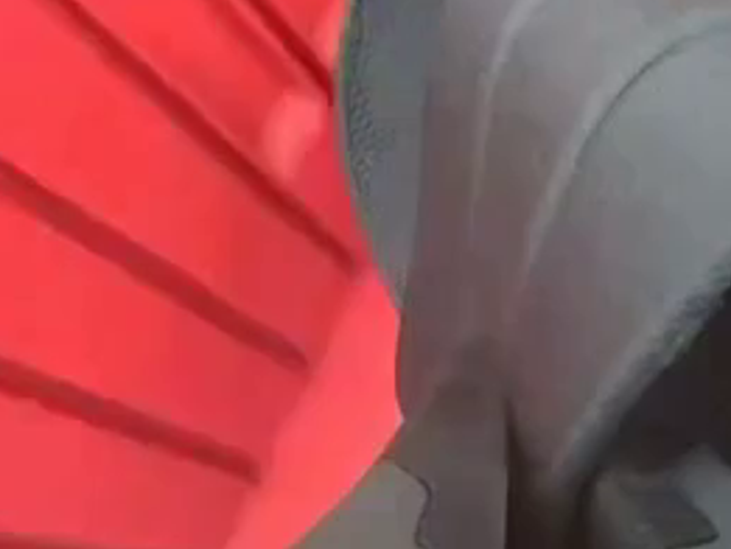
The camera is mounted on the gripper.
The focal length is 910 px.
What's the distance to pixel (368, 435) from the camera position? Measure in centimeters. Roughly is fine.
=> Roughly 27 centimeters from the viewpoint.
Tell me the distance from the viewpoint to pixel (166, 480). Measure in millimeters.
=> It's 247 millimeters away.
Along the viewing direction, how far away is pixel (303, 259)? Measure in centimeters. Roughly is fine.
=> It's roughly 27 centimeters from the lens.
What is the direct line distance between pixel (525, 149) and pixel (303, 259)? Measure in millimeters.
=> Just about 168 millimeters.
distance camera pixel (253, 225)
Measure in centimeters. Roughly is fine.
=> 25 centimeters from the camera.
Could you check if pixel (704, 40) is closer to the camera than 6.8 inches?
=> yes
